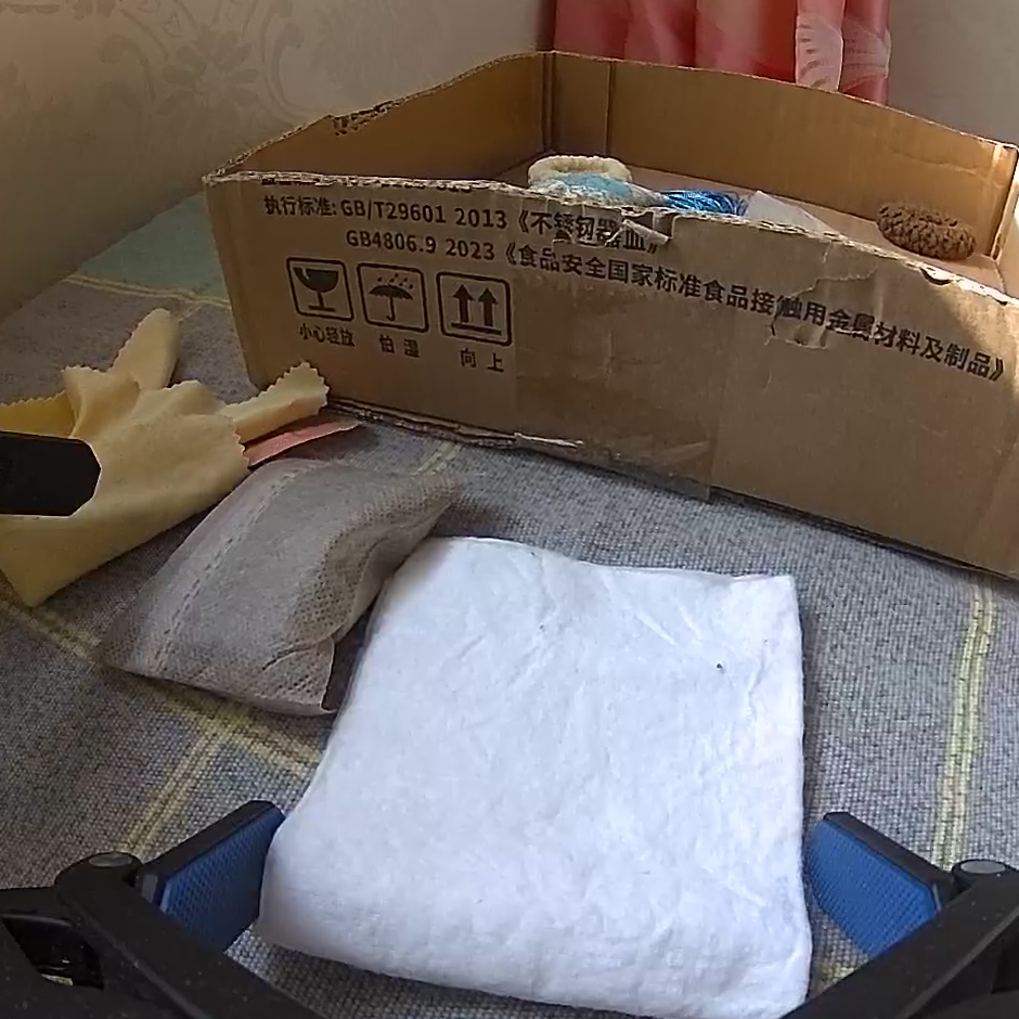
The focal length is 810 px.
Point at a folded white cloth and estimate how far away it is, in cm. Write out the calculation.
Position in the image: (580, 763)
Edge pixels: (325, 749), (803, 807)
Span in the image = √((803 - 325)² + (807 - 749)²) = 482 px
Real span ≈ 9.5 cm
Distance from the camera = focal length · real span / span in the image = 810 · 9.5 / 482 = 16.0 cm
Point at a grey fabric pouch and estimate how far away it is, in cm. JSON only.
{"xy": [276, 579], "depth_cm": 16.8}
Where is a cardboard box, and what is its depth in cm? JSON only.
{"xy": [688, 340], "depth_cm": 17.8}
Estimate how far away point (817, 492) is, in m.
0.196
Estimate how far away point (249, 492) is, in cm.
19.1
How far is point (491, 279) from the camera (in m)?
0.184
